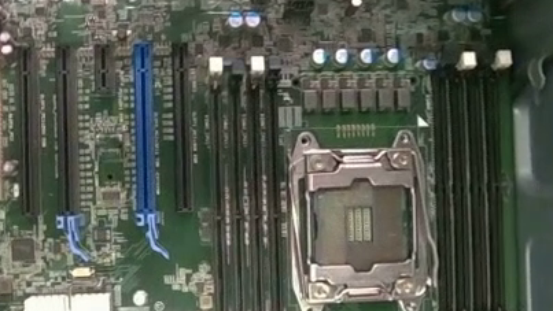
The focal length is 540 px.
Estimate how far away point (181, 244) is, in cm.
29.3
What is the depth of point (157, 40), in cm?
29.4
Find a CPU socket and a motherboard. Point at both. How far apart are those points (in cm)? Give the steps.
CPU socket: at (361, 239), depth ≈ 29.6 cm
Motherboard: at (196, 166), depth ≈ 29.4 cm
Difference across the image ≈ 9.8 cm
Depth difference = 29.6 − 29.4 = 0.2 cm
Distance = √(difference across the image² + depth difference²) = √(9.8² + 0.2²) = 9.8 cm
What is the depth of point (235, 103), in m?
0.293
